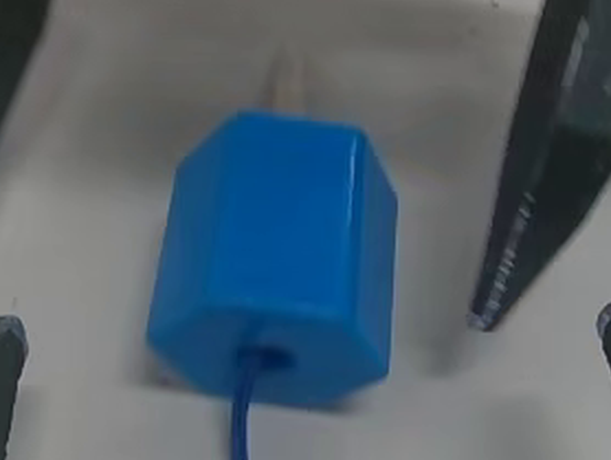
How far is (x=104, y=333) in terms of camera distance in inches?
4.93

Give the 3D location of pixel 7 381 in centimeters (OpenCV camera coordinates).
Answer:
(-3.2, 1.6, 9.1)

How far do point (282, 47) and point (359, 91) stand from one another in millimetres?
16

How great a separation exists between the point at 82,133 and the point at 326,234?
0.184ft

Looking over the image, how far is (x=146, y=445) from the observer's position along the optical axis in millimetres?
116

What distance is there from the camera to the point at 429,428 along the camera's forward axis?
0.123 meters

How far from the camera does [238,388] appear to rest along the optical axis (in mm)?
114

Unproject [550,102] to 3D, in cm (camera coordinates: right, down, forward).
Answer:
(3.0, -1.6, 11.2)

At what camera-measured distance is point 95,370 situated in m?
0.122

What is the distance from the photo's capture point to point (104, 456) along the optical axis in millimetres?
115

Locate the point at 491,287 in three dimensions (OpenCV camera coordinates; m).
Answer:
(0.024, 0.008, 0.116)

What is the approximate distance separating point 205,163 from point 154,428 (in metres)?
0.037

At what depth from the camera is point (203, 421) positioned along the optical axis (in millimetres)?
120

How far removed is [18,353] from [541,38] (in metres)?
0.080

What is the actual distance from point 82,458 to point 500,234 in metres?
0.063

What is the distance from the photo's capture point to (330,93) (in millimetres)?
151

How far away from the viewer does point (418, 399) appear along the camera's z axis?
126mm
